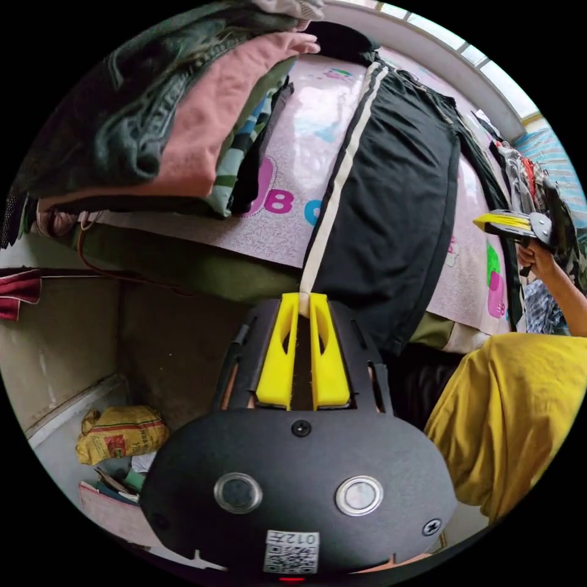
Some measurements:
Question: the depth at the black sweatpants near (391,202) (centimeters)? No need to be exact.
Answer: 23

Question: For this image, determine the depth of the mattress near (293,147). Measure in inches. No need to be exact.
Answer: 9

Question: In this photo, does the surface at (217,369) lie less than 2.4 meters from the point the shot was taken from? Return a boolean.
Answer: True

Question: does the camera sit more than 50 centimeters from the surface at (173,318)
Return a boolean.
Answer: True

